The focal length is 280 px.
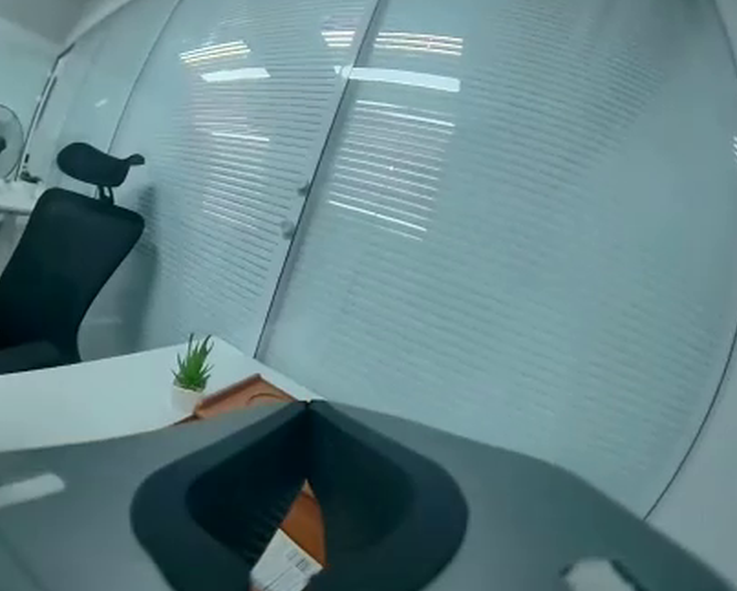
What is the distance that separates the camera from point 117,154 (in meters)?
0.74

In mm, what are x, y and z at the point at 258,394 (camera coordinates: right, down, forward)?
(-162, 155, 391)

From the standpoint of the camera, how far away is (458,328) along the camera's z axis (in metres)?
0.53

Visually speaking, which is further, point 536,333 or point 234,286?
point 234,286

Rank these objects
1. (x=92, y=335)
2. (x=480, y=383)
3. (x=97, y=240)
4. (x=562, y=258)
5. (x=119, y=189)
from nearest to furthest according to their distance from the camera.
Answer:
(x=562, y=258)
(x=480, y=383)
(x=97, y=240)
(x=119, y=189)
(x=92, y=335)

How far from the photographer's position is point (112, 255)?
23.41 inches

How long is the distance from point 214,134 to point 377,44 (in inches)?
20.24

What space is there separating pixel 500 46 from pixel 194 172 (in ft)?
2.83

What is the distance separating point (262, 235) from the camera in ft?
2.05

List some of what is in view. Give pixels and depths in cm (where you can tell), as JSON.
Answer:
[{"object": "orange box", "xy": [245, 394], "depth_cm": 38.1}, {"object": "bandage box", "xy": [284, 566]}]

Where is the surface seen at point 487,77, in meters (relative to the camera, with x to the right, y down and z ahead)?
(0.266, -0.431, 0.465)

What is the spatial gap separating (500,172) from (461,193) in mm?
83

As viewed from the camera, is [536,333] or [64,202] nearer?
[536,333]

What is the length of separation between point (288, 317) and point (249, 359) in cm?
15.4

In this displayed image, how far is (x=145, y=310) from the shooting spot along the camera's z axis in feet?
2.48

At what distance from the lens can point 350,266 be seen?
1.894ft

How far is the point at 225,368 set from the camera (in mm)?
565

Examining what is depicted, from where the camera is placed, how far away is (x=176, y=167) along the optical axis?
2.249 ft
